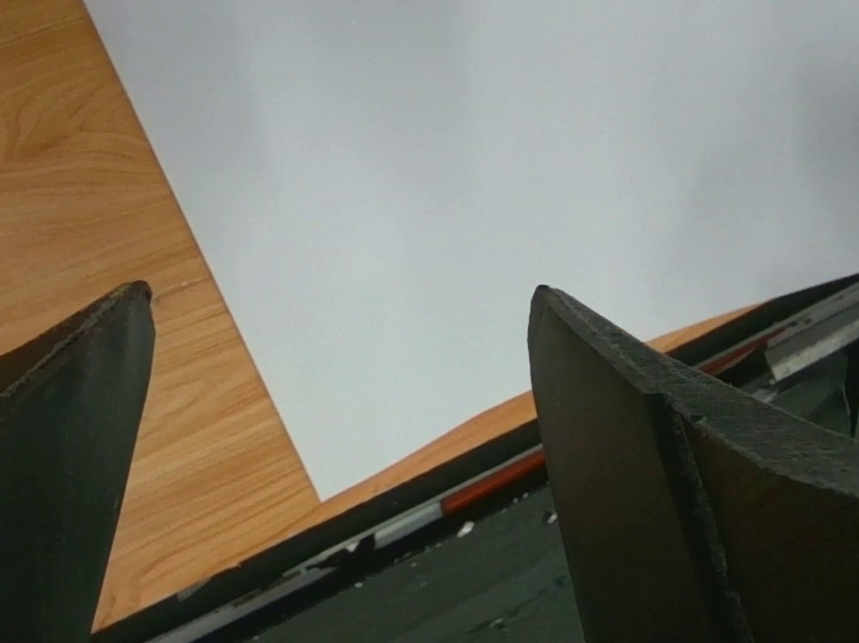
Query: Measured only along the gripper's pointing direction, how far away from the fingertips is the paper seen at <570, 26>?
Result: approx. 119 millimeters
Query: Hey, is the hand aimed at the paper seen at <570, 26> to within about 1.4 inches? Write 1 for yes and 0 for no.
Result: 0
